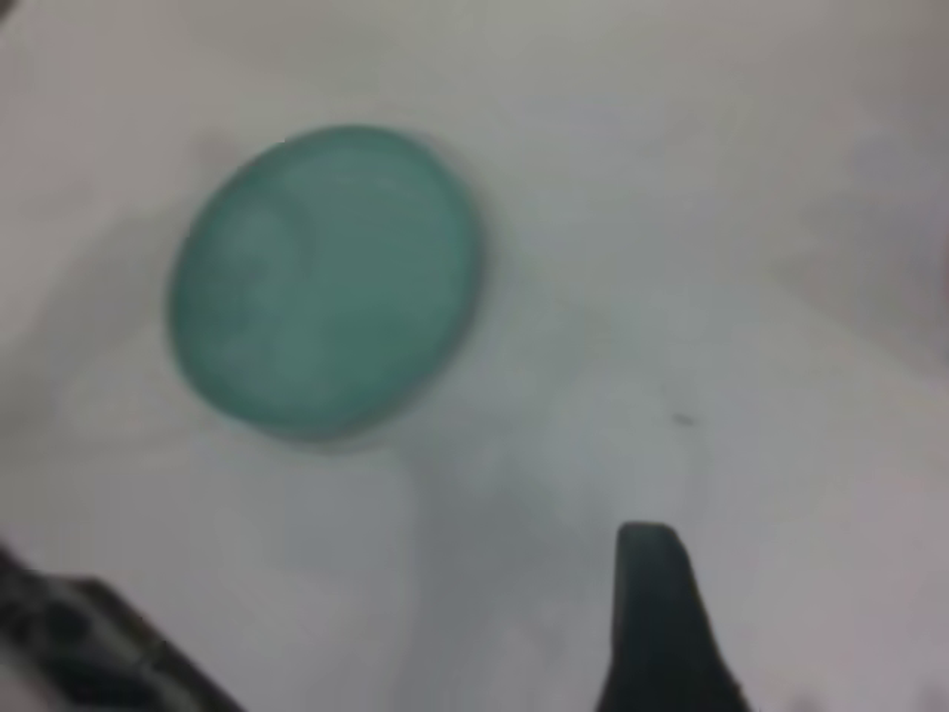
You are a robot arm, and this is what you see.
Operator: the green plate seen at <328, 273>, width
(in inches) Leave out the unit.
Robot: 8
